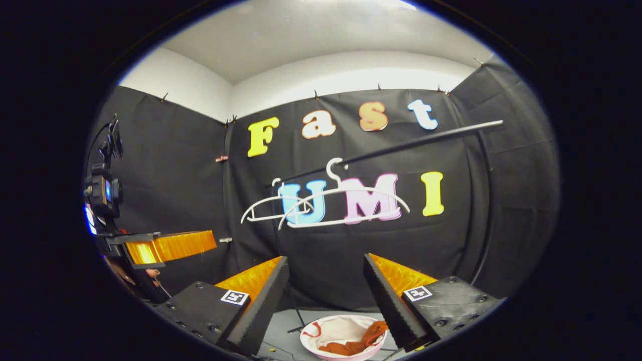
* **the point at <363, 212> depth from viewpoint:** 89.5 cm
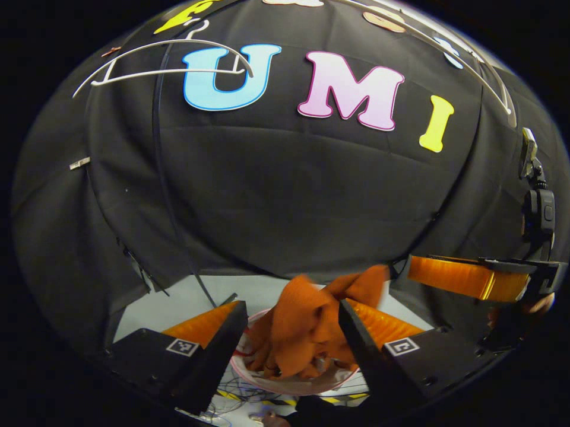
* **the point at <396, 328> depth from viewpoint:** 7.8 cm
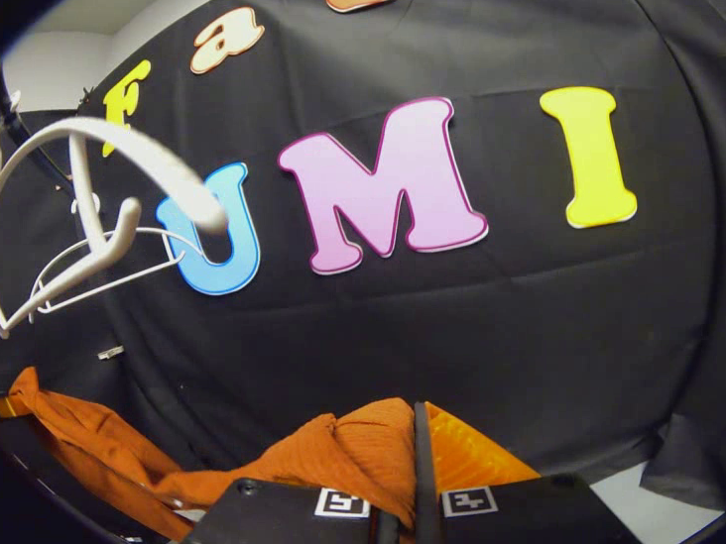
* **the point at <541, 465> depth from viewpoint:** 61.0 cm
